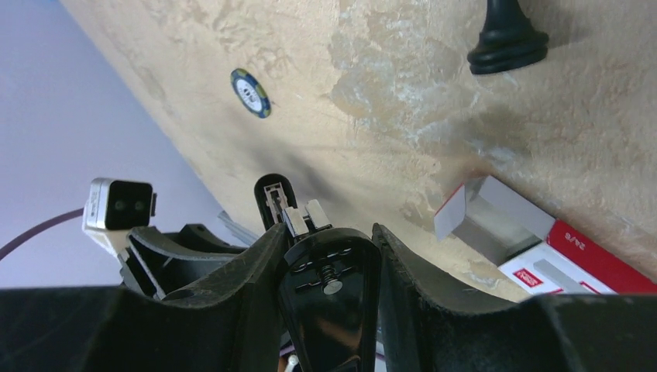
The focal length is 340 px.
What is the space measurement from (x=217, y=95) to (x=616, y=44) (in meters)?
0.279

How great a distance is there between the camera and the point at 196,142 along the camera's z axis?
457 millimetres

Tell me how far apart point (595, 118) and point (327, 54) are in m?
0.114

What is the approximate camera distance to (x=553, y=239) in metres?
0.131

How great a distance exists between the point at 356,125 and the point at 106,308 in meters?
0.167

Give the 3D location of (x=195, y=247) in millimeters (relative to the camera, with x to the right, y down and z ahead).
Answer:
(-115, 47, 277)

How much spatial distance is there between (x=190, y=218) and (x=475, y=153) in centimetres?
66.2

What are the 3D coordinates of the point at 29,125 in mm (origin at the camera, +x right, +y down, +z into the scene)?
(-468, -99, 509)

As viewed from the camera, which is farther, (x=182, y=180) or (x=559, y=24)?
(x=182, y=180)

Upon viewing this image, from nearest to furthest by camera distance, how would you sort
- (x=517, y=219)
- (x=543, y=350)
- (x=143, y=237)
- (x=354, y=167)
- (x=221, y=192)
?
1. (x=543, y=350)
2. (x=517, y=219)
3. (x=354, y=167)
4. (x=143, y=237)
5. (x=221, y=192)

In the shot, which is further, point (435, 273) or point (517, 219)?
point (517, 219)

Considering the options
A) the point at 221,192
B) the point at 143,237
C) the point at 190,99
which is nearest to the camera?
the point at 143,237

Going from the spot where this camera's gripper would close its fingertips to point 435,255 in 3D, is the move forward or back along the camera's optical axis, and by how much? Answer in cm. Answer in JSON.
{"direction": "forward", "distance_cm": 7.6}

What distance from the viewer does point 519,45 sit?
0.289 feet

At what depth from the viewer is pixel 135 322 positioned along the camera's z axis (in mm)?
34

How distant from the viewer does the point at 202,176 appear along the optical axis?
59.4cm

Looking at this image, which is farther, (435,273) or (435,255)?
(435,255)

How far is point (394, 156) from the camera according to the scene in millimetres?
183

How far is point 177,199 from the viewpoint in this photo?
0.671 metres

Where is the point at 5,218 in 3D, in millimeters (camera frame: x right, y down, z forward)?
(-506, 42, 511)

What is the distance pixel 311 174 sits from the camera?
27.1cm

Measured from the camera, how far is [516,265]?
0.150 m

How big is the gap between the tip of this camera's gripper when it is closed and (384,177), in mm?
72

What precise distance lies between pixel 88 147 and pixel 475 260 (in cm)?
62.8

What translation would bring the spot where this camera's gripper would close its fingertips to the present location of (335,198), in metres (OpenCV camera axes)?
(0.002, -0.020, 0.124)

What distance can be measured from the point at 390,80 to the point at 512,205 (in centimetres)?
7.4

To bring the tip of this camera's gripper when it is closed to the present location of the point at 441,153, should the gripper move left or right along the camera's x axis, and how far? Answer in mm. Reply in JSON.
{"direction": "right", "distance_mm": 52}
